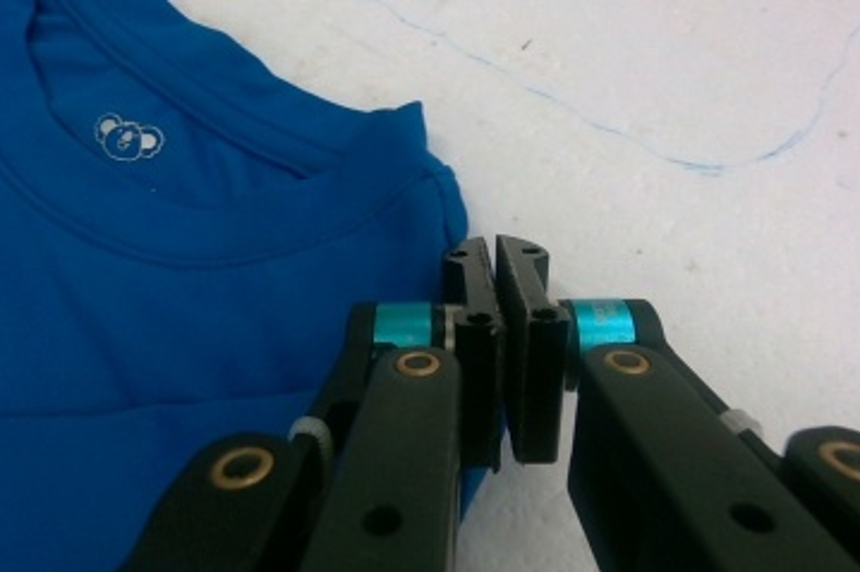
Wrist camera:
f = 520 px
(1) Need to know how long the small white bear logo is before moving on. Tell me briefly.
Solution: My estimate is 0.7 inches.
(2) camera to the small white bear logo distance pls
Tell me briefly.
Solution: Looks like 4.9 inches.
